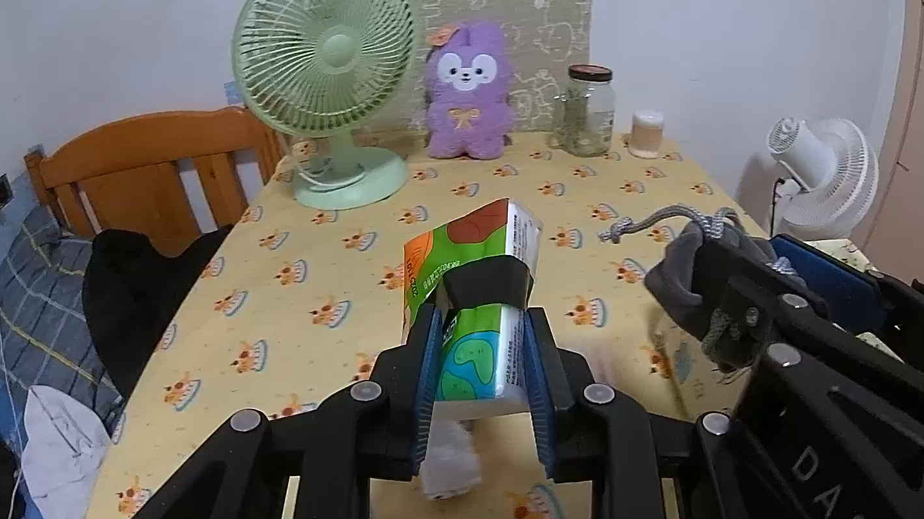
If you were aiming the camera, would you swing it right or left to put the green desk fan dead centre?
left

Which way should the green desk fan be pushed to move it toward the middle of the photo, left or right?
right

Rebuilding this photo as paper cutout layers, should the green desk fan be placed behind the purple plush bunny?
no

